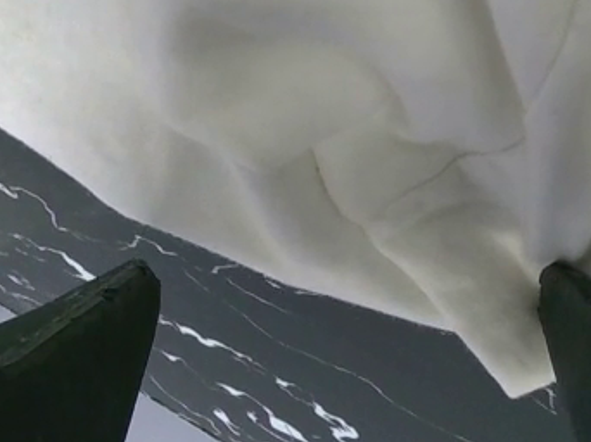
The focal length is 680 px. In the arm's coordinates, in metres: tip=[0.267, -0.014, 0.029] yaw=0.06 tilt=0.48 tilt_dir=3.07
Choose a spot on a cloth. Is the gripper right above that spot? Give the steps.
Cloth: pixel (408, 37)
Going straight down, the gripper lands at: (349, 276)
Gap right in the image: about 0.004 m
Gap up in the image: about 0.058 m
Image right, in the arm's axes = (cos(yaw), sin(yaw)) = (cos(0.06), sin(0.06)) = (0.998, 0.060)
Image up, in the arm's axes = (-sin(yaw), cos(yaw)) = (-0.060, 0.998)
Move = gap right * image right + gap up * image up = 0.004 * (0.998, 0.060) + 0.058 * (-0.060, 0.998) = (0.001, 0.058) m
New position = tip + move = (0.267, -0.014) + (0.001, 0.058) = (0.268, 0.044) m
Length of the move = sqrt(0.001^2 + 0.058^2) = 0.058 m
Lined up (within 0.02 m)? 0.058 >= 0.02, so no
